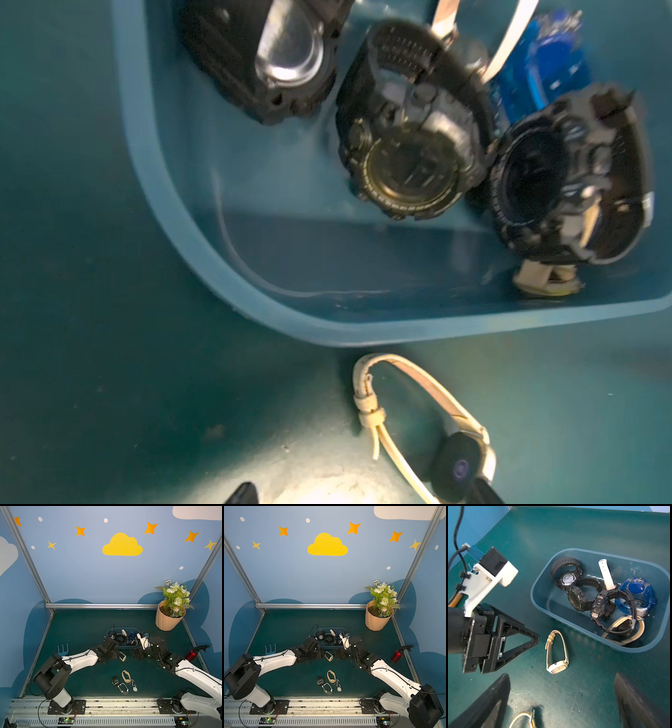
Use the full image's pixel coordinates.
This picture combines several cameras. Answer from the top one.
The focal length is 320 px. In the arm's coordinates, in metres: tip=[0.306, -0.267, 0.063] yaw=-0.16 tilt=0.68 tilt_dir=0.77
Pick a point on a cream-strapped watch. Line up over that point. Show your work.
Cream-strapped watch: at (454, 466)
Spot straight below the gripper: (312, 424)
Offset right in the picture: about 0.065 m
Offset up in the picture: about -0.023 m
Picture right, in the arm's axes = (cos(yaw), sin(yaw)) = (cos(-0.16), sin(-0.16)) = (0.987, -0.159)
Picture up, in the arm's axes = (-sin(yaw), cos(yaw)) = (0.159, 0.987)
Move = offset right * picture right + offset up * picture up = 0.065 * (0.987, -0.159) + (-0.023) * (0.159, 0.987) = (0.060, -0.033) m
New position = tip + move = (0.306, -0.267) + (0.060, -0.033) = (0.366, -0.300) m
Distance to move = sqrt(0.060^2 + (-0.033)^2) = 0.068 m
Lined up to begin with (within 0.02 m)? 0.068 >= 0.02, so no
